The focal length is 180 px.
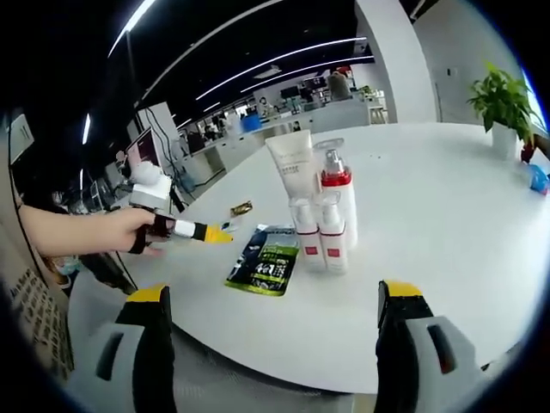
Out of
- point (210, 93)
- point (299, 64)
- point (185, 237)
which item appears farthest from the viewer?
point (210, 93)

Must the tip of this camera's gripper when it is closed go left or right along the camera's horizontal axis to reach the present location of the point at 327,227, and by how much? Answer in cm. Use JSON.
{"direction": "right", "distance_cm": 4.8}

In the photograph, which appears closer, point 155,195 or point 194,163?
point 155,195

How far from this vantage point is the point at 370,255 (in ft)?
0.782

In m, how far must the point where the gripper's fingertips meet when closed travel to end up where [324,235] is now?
0.087

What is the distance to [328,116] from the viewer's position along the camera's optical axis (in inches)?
45.51

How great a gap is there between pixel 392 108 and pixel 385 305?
2.928 metres

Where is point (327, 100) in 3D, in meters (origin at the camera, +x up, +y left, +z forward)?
(2.479, -1.274, 3.600)

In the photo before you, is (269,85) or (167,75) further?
(269,85)

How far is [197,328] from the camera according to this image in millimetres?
217

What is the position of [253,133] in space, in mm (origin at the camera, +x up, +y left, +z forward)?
(1109, 317, 2628)

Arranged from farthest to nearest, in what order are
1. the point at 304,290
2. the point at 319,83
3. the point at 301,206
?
the point at 319,83
the point at 304,290
the point at 301,206

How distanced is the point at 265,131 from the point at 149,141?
258.2 centimetres

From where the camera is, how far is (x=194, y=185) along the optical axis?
3.665 metres

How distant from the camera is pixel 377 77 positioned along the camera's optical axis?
11.787 feet

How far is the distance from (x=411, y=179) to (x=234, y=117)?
3.048 m

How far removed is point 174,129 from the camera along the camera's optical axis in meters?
3.883

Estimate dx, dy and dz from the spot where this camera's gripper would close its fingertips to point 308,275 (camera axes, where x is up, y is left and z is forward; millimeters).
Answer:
(-49, -40, 124)

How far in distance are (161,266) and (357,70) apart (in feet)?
19.524

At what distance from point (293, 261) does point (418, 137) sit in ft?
2.498

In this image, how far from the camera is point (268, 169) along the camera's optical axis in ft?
2.411

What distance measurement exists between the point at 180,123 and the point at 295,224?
19.546ft

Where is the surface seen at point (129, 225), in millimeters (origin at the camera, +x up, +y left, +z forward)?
(-29, 211, 201)

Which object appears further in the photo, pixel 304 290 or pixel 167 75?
pixel 167 75

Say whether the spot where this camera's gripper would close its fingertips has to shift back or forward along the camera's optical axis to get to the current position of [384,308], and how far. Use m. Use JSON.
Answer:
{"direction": "back", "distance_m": 0.056}

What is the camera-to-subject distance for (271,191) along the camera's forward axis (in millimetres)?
543

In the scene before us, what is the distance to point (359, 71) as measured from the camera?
12.273 ft
